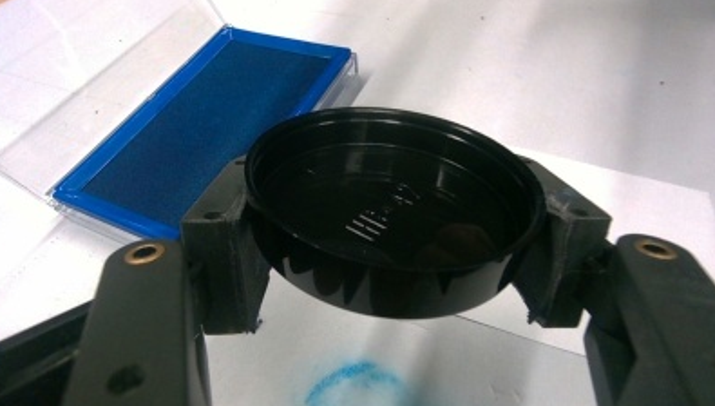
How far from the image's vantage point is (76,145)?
210 mm

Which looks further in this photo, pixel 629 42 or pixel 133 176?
pixel 629 42

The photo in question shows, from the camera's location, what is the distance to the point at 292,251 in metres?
0.07

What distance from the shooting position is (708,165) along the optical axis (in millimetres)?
165

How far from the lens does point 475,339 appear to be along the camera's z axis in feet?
0.44

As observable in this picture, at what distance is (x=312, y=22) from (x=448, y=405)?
23.5cm

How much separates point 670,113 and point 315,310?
0.19 meters

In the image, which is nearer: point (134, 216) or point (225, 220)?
point (225, 220)

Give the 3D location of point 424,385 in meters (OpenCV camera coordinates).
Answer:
(0.022, 0.059, 0.127)

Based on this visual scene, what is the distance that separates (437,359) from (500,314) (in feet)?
0.09

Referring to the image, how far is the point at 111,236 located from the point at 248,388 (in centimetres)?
9.4

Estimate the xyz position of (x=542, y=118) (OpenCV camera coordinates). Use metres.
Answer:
(0.090, -0.041, 0.189)

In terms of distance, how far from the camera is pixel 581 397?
12.0cm

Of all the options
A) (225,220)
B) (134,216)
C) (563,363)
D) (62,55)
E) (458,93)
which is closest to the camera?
(225,220)

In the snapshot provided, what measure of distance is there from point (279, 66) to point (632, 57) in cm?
18.9

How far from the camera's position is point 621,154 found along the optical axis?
6.79 inches

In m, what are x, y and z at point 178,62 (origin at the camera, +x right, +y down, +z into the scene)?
(-0.112, -0.088, 0.247)

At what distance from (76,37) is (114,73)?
6.7 cm

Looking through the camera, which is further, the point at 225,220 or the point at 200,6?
the point at 200,6

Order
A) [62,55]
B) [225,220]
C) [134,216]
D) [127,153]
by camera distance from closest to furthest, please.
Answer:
[225,220] → [134,216] → [127,153] → [62,55]

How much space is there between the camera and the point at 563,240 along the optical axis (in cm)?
7.2

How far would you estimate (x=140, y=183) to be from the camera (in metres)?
0.17

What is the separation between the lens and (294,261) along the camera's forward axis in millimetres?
72
